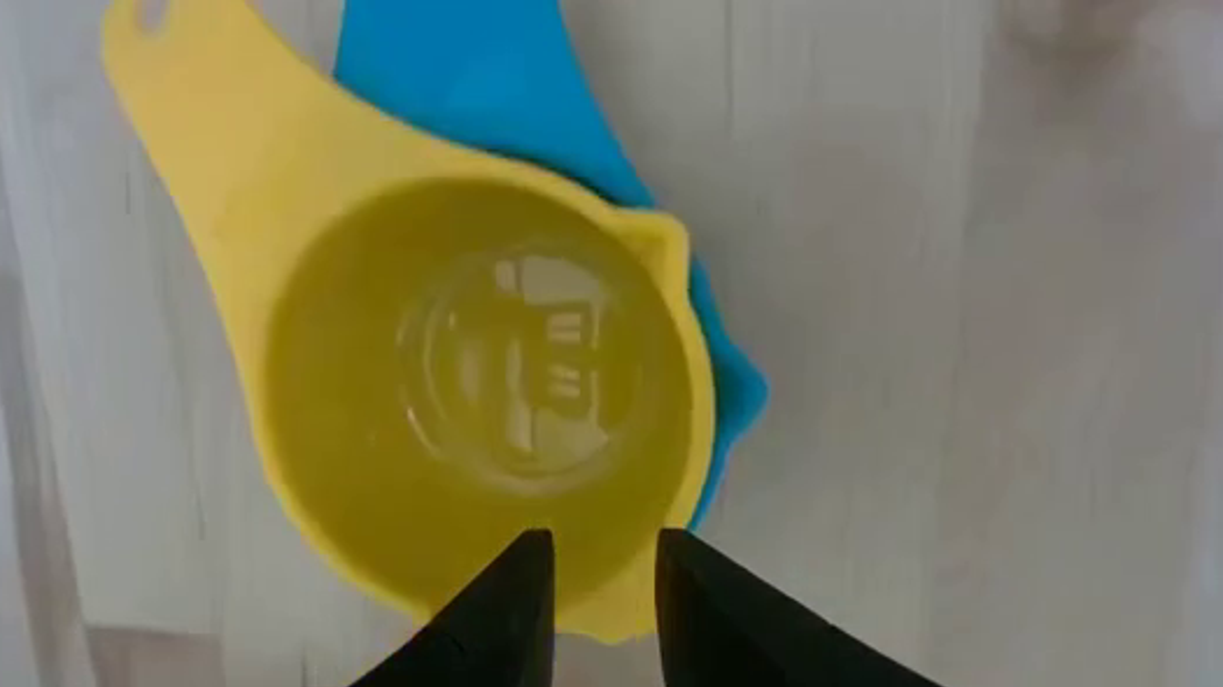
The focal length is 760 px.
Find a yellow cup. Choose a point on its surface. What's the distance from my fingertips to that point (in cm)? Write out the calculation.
Where the fingertips would meet: at (600, 558), depth ≈ 11.0 cm
Yellow cup: at (464, 329), depth ≈ 15.9 cm
Forward = object depth − fingertip depth = 15.9 − 11.0 = 4.9 cm
Right of the fingertips ≈ -2.4 cm
Down from the fingertips ≈ -4.0 cm
Total distance = √(forward² + right² + down²) = √(4.9² + (-2.4)² + (-4.0)²) = 6.8 cm
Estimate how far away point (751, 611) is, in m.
0.08
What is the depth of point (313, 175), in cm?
12.5
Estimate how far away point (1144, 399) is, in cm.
15.5
